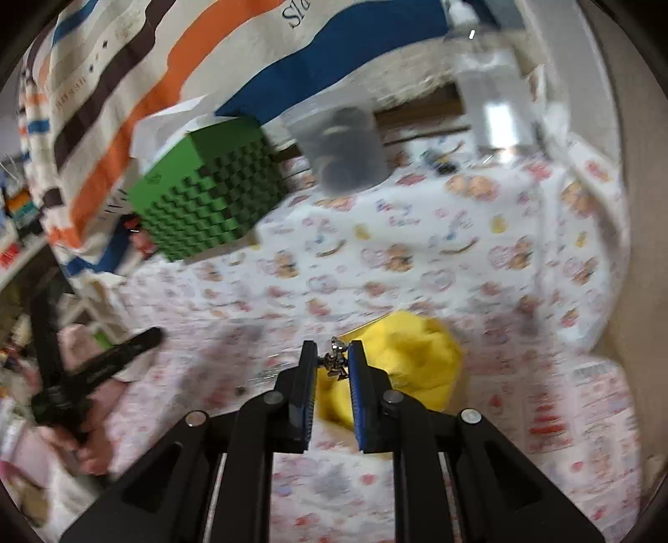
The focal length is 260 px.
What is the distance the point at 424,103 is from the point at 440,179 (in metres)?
0.16

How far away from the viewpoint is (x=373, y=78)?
19.4 centimetres

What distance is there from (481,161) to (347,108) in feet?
0.44

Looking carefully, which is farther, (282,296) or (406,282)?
(282,296)

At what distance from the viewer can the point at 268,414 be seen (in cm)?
6.8

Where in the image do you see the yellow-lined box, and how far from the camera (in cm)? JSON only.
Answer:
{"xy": [409, 359], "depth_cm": 21.0}

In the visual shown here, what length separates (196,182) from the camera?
0.755ft

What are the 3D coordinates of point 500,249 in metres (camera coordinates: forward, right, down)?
(0.203, 0.160, -0.031)

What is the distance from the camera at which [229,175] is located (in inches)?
9.77

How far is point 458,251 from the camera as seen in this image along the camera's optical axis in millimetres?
218

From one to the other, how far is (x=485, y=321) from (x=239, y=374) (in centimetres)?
29.8

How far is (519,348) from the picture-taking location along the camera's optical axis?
192 millimetres

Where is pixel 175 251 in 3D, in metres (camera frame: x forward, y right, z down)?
(0.313, -0.222, -0.043)

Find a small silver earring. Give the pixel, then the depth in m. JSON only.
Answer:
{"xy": [335, 361], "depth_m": 0.113}

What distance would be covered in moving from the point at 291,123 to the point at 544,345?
12.89 inches

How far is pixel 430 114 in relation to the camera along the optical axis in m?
0.25

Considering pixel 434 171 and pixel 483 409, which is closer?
pixel 483 409

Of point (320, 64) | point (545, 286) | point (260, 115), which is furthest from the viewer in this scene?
point (260, 115)

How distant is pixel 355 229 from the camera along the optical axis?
243 millimetres
